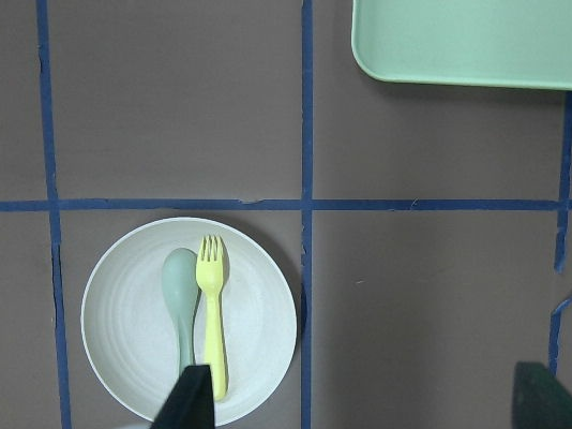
Is the plate at (124,322) within a radius of 0.3 meters around the gripper fingertips?
no

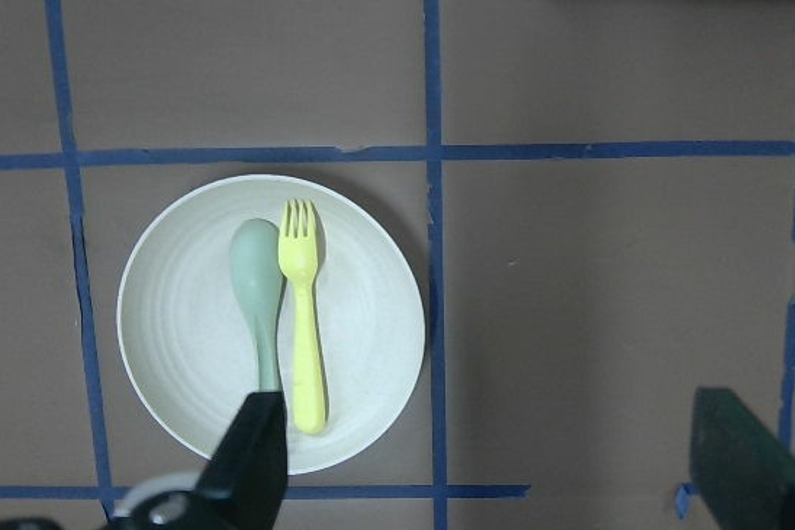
Is the plate at (182,317) within a radius of 0.2 meters around the gripper fingertips?
no

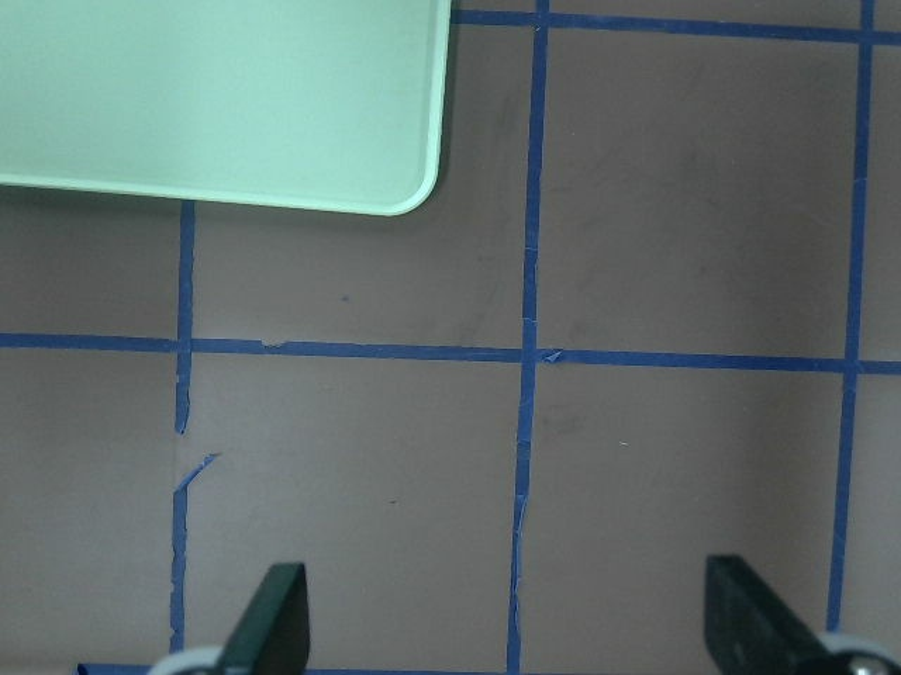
Is the tray at (213,99) within a radius of 0.27 meters around the gripper fingertips?
no

